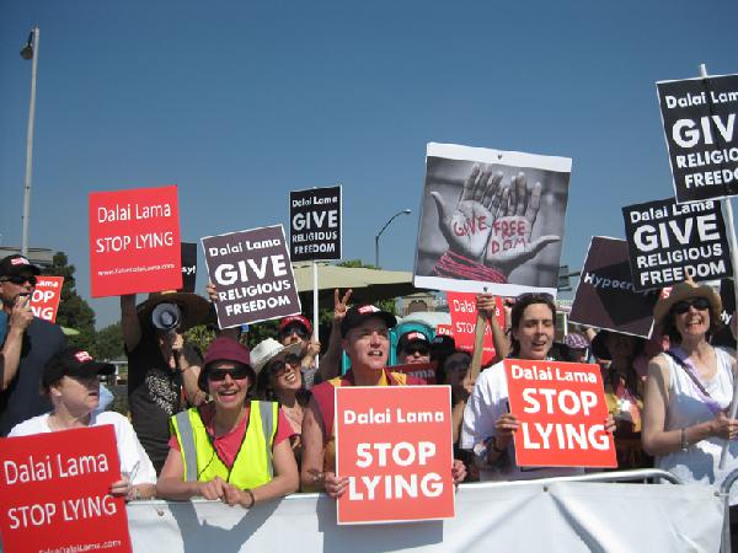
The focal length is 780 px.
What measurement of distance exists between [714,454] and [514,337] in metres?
1.16

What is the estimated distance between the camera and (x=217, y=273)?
6.36 m

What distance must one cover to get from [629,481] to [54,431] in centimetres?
299

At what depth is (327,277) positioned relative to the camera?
12.2 m

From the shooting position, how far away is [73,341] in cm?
2672

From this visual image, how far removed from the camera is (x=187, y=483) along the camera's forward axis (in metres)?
3.51

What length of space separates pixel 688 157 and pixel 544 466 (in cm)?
205

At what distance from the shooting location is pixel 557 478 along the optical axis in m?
3.74

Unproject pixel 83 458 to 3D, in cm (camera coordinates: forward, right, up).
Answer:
(348, -127, -81)

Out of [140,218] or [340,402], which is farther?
[140,218]

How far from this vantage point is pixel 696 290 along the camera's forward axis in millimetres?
4316

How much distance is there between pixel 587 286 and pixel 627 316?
36 cm

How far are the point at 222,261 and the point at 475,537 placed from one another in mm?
3453

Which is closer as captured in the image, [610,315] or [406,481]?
[406,481]

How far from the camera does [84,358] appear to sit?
396 centimetres

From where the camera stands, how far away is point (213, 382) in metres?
3.77

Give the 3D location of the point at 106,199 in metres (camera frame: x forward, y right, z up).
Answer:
(6.02, -2.01, 0.59)

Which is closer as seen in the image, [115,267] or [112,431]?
[112,431]

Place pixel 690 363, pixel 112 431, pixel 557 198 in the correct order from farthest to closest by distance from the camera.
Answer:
pixel 557 198
pixel 690 363
pixel 112 431

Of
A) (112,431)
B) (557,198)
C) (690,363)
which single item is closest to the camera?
(112,431)

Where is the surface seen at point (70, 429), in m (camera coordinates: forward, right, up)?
(3.50, -1.33, -0.68)

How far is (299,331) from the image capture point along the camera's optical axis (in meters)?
6.46

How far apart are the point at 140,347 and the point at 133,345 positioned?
5 centimetres
